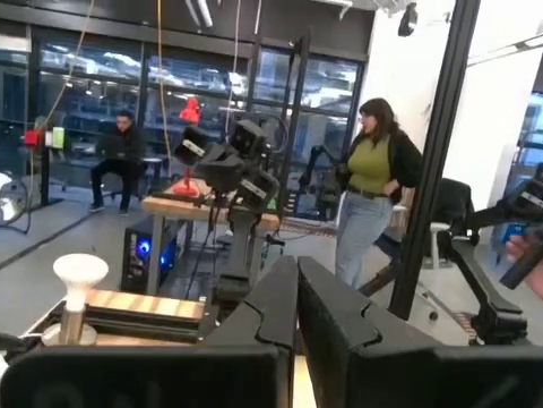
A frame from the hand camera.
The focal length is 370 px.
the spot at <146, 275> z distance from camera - 2444mm
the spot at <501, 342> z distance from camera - 796mm
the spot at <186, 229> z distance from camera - 3101mm
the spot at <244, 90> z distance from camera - 4162mm
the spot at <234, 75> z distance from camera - 4130mm
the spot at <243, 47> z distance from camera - 4110mm
